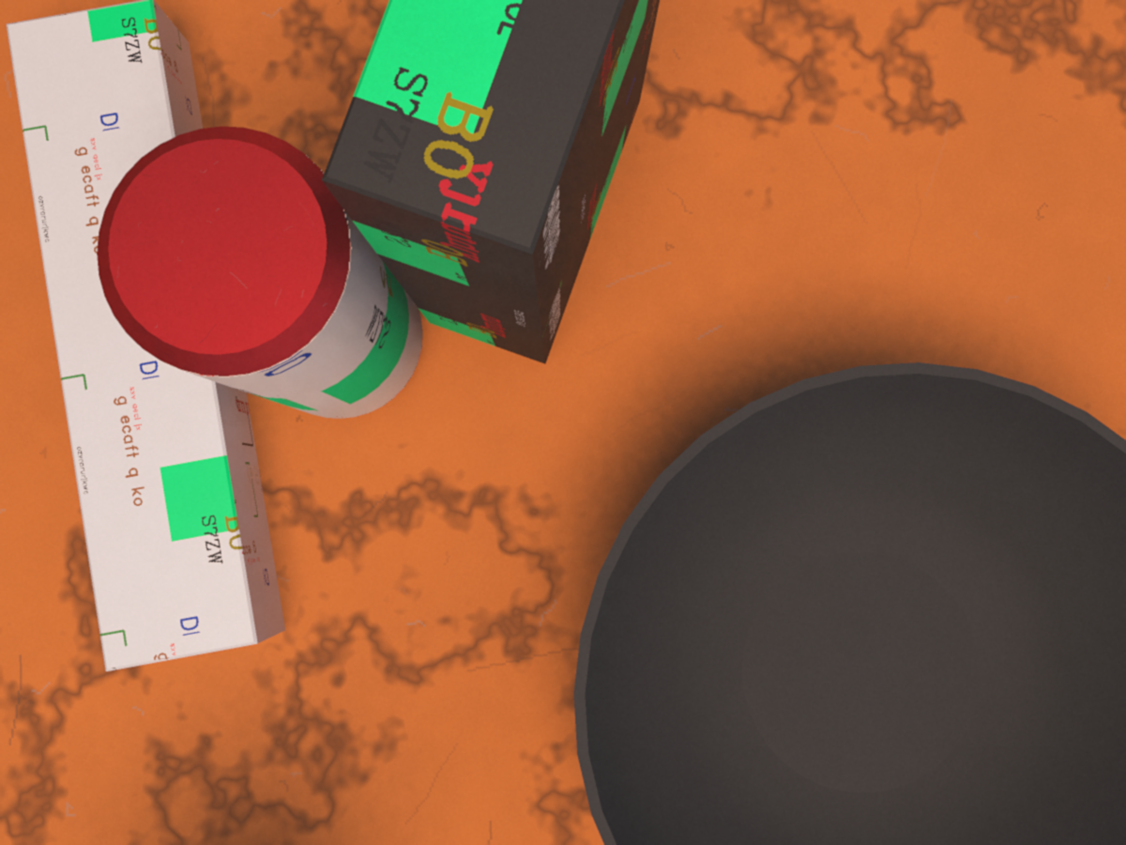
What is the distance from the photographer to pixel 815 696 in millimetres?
357

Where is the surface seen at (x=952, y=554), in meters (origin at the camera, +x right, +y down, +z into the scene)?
(0.123, 0.041, 0.358)

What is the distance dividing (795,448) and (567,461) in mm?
73

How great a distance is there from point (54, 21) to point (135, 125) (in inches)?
1.58

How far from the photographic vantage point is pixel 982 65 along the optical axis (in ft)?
1.228

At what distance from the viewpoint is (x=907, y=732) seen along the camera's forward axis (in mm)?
356

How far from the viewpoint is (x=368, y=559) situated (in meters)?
0.363

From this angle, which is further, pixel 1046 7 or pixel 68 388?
pixel 1046 7

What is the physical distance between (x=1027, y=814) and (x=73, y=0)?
1.304ft

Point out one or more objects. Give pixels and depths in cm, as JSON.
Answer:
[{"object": "can", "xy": [254, 275], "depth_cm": 23.4}]

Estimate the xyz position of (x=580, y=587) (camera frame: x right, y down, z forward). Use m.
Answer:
(0.006, 0.053, 0.363)

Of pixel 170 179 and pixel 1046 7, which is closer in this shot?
pixel 170 179

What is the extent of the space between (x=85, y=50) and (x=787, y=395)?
23.0 cm

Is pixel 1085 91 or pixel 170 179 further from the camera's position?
pixel 1085 91

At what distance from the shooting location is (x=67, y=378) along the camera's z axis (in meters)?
0.332

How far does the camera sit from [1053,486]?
1.091ft

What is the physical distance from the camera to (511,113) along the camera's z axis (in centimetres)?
20.2

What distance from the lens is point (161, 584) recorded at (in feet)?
1.077
